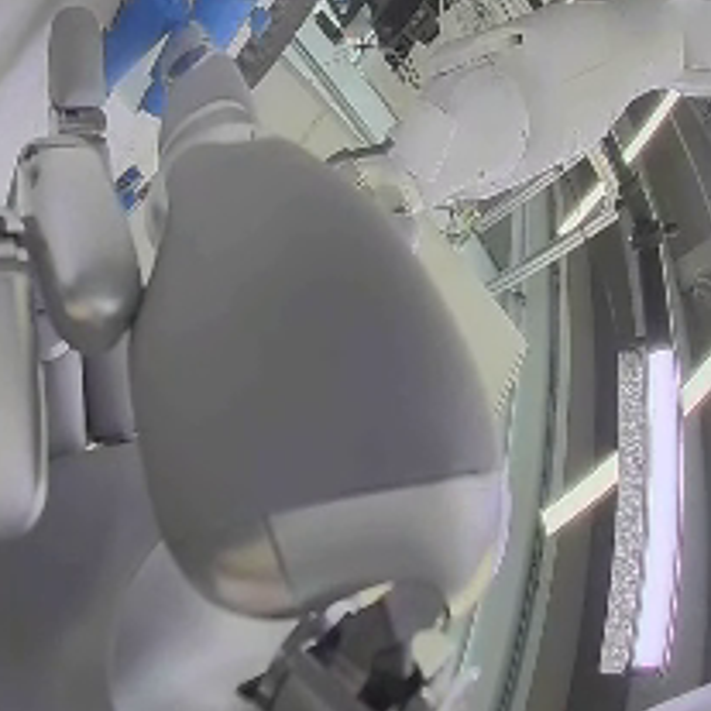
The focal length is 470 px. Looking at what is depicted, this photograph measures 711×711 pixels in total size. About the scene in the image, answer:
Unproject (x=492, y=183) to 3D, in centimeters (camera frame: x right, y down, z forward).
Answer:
(12.0, -10.5, 38.7)

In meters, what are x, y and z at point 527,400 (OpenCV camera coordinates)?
(0.907, 0.222, 2.532)

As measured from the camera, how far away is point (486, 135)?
37.4 cm

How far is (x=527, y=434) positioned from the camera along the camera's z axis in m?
2.496

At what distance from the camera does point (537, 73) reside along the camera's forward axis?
37.2cm

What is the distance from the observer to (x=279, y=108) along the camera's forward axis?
3.852 feet

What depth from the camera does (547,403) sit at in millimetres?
2511

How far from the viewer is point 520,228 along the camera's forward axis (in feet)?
8.613

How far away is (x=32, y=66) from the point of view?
96 millimetres

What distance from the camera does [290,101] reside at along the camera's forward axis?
1.194 m

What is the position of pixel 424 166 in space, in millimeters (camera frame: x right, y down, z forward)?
(62, -121, 386)

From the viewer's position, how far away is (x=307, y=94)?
122.7 cm
